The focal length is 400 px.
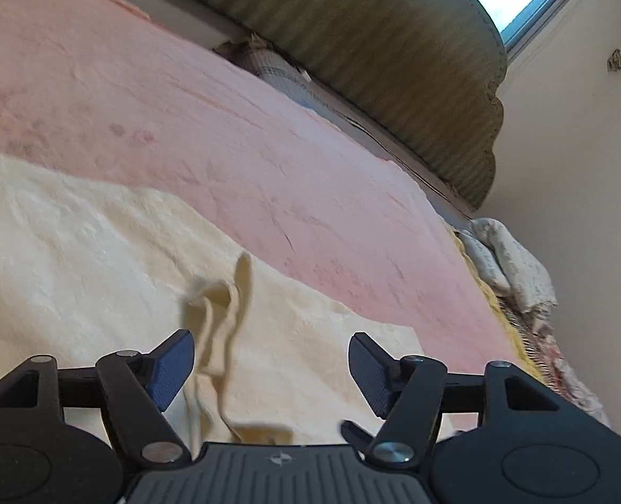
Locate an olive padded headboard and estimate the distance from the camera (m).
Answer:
[363, 50], 1.415 m

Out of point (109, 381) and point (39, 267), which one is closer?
point (109, 381)

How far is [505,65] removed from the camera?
1.60 m

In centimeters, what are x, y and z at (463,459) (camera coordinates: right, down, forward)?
(2.7, 3.6, 5.8)

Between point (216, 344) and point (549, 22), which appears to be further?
point (549, 22)

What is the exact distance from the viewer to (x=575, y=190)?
1838 millimetres

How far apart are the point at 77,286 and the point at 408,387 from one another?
0.17m

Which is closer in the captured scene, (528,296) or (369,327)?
(369,327)

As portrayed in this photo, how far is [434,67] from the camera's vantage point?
1532 mm

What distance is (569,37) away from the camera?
5.148 ft

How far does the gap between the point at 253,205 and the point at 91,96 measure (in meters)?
0.19

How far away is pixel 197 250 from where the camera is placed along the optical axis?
264 millimetres

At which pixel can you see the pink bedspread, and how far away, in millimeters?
[125, 92], 351 millimeters

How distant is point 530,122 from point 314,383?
2.21 m

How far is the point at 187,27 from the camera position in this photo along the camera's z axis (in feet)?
3.95

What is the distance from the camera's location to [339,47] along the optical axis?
1.38m

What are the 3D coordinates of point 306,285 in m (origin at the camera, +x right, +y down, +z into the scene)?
(-0.004, 0.030, 0.346)

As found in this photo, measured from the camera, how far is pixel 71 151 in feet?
0.78

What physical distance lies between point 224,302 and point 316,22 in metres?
1.37
